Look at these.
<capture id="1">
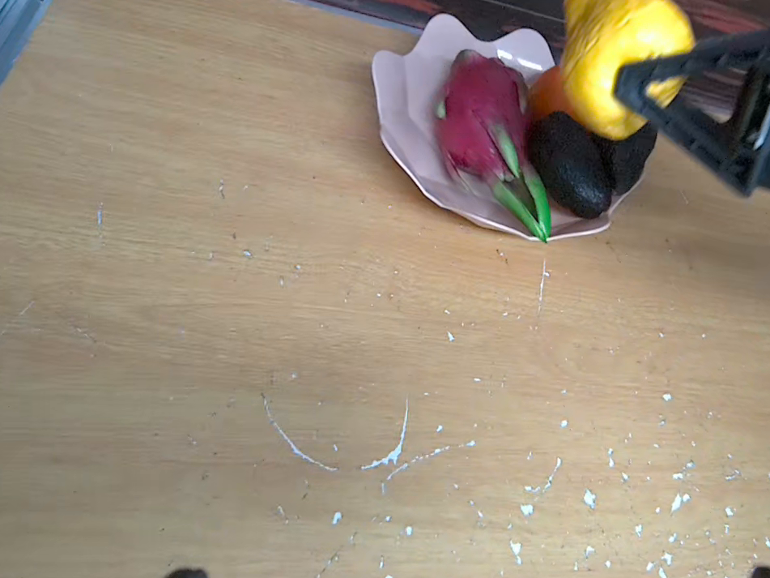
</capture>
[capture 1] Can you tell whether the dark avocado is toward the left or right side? right
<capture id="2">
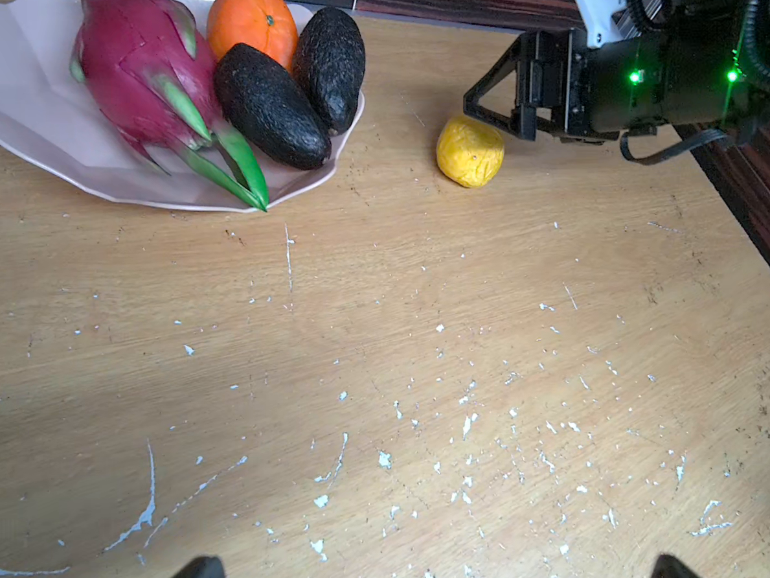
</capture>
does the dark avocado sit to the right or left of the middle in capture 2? left
